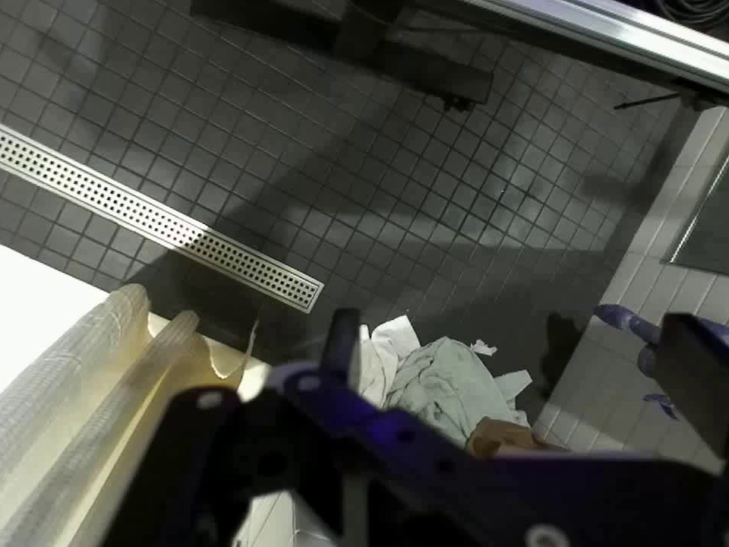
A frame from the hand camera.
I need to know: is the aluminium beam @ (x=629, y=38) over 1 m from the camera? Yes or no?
No
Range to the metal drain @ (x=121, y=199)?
About 1.22 m
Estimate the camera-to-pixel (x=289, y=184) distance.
About 1.24 m
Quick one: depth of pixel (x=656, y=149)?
About 1.33 m
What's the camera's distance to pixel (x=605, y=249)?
About 1.35 m
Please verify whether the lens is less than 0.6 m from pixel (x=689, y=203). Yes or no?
No
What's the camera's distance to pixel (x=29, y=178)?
About 1.19 m
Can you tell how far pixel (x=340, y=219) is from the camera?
About 1.27 m
